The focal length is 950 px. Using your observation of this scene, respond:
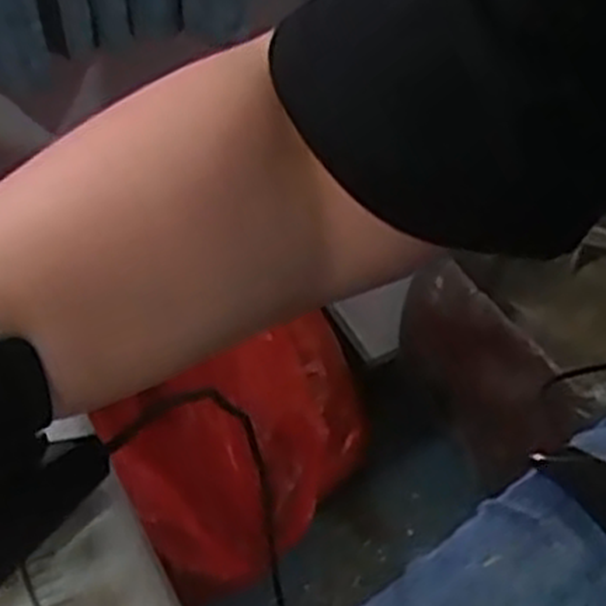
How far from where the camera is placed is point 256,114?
32.6 cm

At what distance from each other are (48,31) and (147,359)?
59.5cm

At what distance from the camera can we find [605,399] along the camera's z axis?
3.246 ft

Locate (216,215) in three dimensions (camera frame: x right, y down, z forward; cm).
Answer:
(-2.8, -2.9, 31.6)

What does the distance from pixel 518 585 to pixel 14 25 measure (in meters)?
0.59

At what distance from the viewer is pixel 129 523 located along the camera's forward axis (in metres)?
0.36

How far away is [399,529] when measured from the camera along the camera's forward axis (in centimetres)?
120.5

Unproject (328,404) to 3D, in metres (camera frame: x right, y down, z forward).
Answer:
(0.031, 0.122, 1.125)

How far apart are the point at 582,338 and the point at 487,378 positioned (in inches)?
5.94

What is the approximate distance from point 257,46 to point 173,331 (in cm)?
10.8

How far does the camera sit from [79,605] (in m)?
0.32

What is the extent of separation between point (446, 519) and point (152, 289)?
0.95 meters

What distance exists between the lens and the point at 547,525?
467 millimetres

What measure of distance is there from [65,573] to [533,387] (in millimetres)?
765

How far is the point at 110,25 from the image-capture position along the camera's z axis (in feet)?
2.92

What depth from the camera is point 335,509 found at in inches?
47.53

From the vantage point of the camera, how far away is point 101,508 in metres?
0.36

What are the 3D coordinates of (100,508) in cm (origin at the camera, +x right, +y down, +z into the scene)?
(-7.6, 7.8, 35.7)
